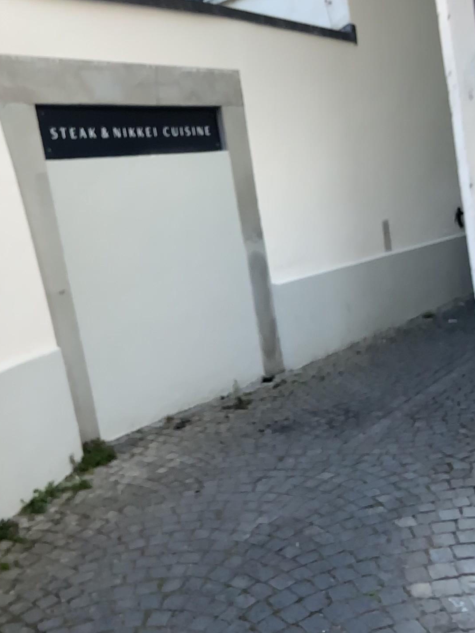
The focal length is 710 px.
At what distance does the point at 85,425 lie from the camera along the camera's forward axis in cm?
387

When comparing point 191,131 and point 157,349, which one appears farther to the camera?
point 191,131

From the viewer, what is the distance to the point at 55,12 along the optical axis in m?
3.82

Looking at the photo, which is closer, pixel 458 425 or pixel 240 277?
pixel 458 425

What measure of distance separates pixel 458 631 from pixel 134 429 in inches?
98.1

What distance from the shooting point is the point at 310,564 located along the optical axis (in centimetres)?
239

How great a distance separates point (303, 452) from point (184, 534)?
940 millimetres

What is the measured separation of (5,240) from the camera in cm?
338

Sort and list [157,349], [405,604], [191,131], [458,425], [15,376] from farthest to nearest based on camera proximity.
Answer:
[191,131], [157,349], [458,425], [15,376], [405,604]

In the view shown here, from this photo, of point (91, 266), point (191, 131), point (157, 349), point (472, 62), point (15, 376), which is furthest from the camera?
point (191, 131)

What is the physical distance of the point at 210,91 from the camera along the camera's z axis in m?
4.72

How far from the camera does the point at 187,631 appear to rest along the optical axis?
2.12 metres

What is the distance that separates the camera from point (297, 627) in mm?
2063

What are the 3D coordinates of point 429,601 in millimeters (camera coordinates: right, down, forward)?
(564, 838, 2113)

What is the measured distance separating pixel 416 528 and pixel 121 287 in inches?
89.0

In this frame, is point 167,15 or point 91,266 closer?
point 91,266

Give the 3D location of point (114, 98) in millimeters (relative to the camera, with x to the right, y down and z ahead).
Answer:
(-713, -1267, 4129)

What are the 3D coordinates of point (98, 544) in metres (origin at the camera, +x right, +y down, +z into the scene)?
(-0.54, 0.88, 2.75)

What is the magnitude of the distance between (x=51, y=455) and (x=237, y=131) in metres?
2.58

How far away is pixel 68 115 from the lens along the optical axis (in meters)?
3.90

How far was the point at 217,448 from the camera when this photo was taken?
370 cm

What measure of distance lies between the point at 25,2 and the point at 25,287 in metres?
1.49

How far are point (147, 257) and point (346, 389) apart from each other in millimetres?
1499
